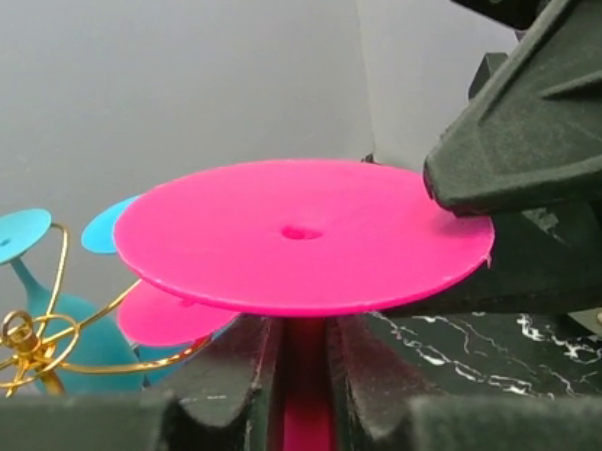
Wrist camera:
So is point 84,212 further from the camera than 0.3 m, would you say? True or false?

True

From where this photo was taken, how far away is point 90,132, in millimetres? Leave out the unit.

720

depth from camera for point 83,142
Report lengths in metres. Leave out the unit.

0.715

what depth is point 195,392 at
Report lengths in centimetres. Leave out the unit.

8.3

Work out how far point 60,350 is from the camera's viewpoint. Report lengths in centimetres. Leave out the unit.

34.5

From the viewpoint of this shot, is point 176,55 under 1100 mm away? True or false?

True

